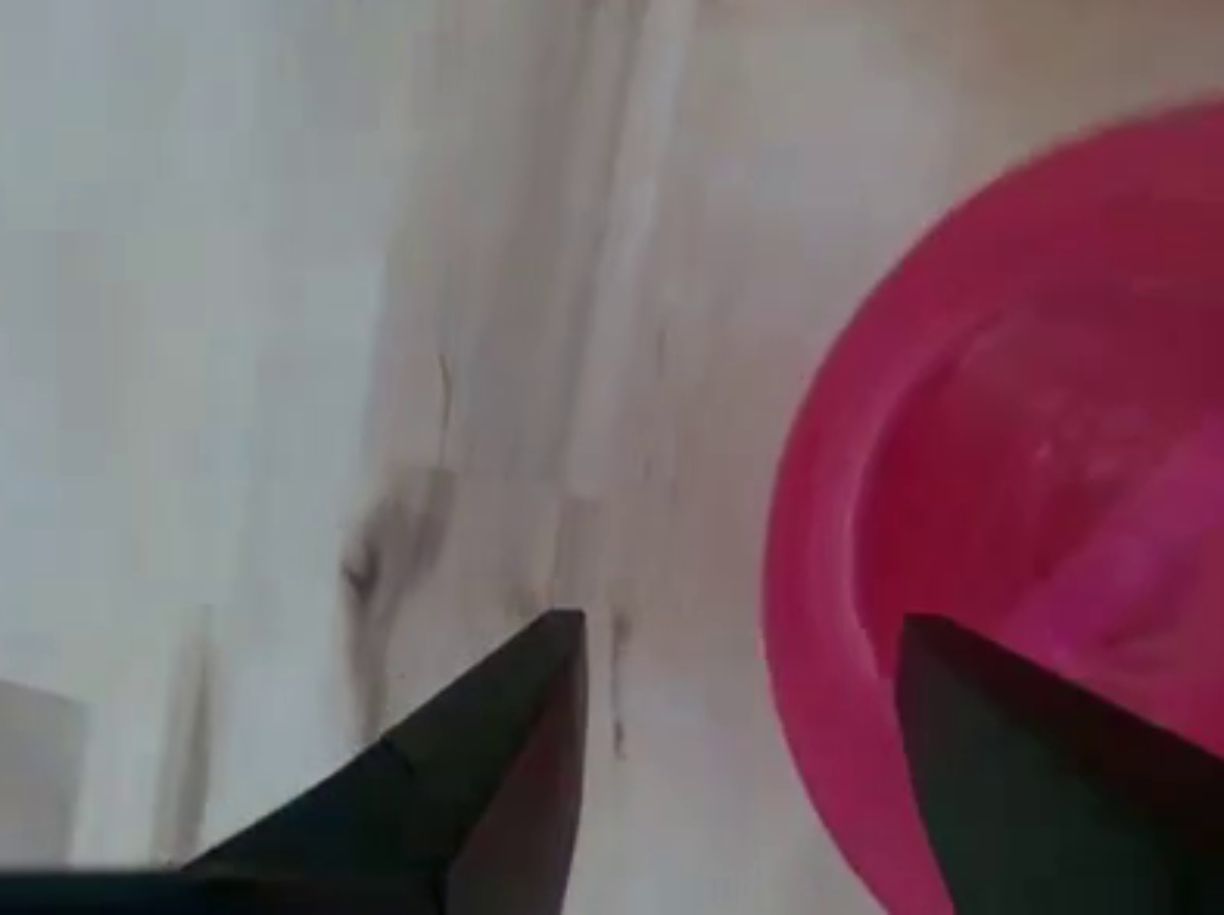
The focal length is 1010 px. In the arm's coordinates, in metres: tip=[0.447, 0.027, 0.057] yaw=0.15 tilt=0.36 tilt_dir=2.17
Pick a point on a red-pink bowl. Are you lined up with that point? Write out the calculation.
Red-pink bowl: at (1153, 524)
Going straight down, the gripper lands at: (774, 596)
Error right in the picture ≈ 0.057 m
Error up in the picture ≈ 0.014 m
Picture right, in the arm's axes = (cos(yaw), sin(yaw)) = (cos(0.15), sin(0.15)) = (0.989, 0.149)
Picture up, in the arm's axes = (-sin(yaw), cos(yaw)) = (-0.149, 0.989)
Move = error right * picture right + error up * picture up = 0.057 * (0.989, 0.149) + 0.014 * (-0.149, 0.989) = (0.054, 0.022) m
Goal = tip + move = (0.447, 0.027) + (0.054, 0.022) = (0.501, 0.049) m
Length of the move = sqrt(0.054^2 + 0.022^2) = 0.058 m
Lined up (within 0.02 m)? 0.058 >= 0.02, so no
